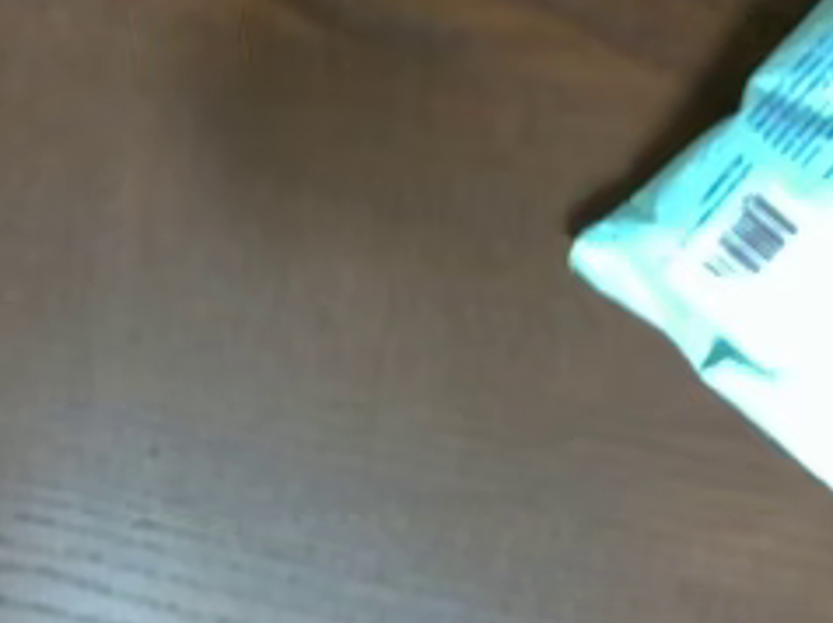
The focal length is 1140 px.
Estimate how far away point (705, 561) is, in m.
0.267
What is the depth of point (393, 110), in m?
0.263
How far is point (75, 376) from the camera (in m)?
0.260
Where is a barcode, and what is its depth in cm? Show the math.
Position in the image: (757, 236)
Opposite edges: (720, 274), (776, 207)
Apparent span = √((776 − 720)² + (274 − 207)²) = 87 px
Actual span ≈ 1.8 cm
Depth = focal length × actual span / apparent span = 1140 × 1.8 / 87 = 23.6 cm
